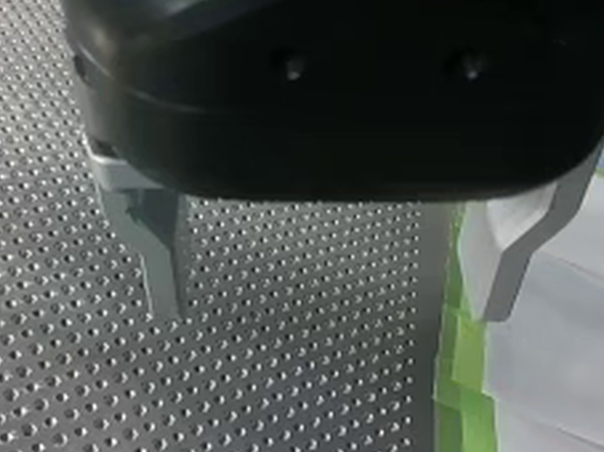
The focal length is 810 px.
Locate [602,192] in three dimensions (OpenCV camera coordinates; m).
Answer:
(0.360, -0.039, 0.990)

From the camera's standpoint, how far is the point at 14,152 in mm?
679

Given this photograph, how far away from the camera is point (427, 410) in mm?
626

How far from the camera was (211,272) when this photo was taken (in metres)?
0.654

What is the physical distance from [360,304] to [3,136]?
13.31 inches

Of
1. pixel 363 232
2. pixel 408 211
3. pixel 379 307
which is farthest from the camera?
pixel 408 211

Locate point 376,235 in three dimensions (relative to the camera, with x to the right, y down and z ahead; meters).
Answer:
(0.070, 0.009, 0.764)

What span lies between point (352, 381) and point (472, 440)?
0.337ft

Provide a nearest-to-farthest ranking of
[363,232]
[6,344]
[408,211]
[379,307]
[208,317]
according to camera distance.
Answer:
1. [6,344]
2. [208,317]
3. [379,307]
4. [363,232]
5. [408,211]

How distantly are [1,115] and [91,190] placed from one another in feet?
0.376

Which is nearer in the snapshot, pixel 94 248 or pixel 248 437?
pixel 248 437

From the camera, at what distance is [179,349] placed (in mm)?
585

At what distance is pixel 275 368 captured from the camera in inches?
23.78

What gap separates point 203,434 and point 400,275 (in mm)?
267

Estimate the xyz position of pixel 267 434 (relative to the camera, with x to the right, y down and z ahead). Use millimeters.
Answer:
(-24, 146, 557)

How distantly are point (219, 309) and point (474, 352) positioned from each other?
0.744 feet

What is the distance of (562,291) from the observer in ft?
2.673

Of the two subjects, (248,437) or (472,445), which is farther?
(472,445)

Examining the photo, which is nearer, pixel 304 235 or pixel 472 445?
pixel 472 445

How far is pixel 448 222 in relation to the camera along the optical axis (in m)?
0.819

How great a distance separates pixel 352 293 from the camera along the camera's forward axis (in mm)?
693

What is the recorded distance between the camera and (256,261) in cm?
68.1

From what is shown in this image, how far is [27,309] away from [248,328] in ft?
0.542
